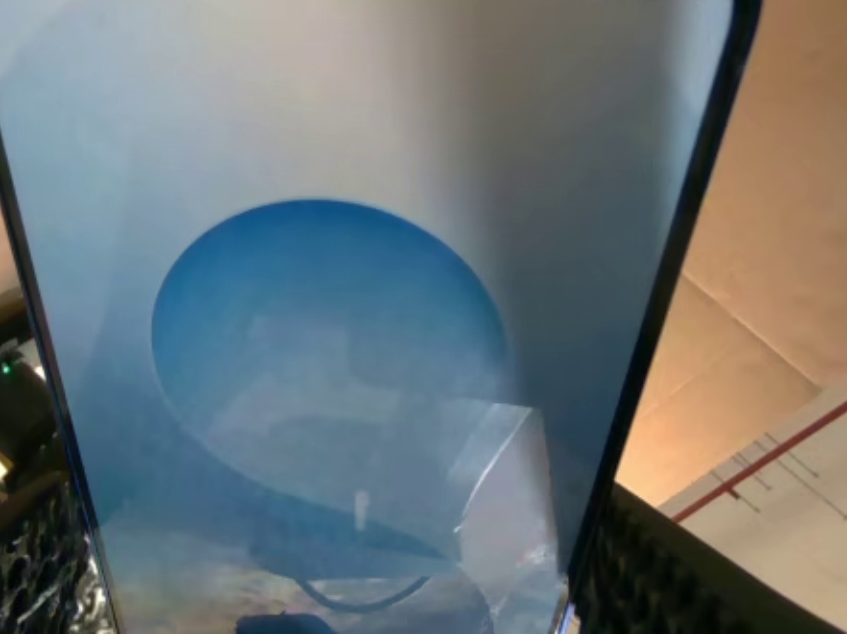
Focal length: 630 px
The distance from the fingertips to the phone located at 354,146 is 6 centimeters.
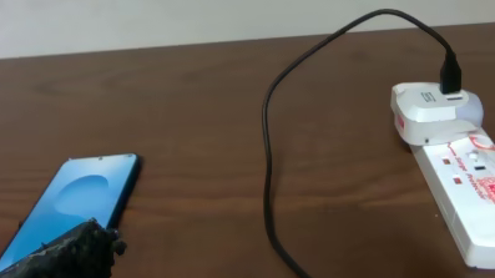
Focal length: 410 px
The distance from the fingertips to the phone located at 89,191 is 30 centimeters.
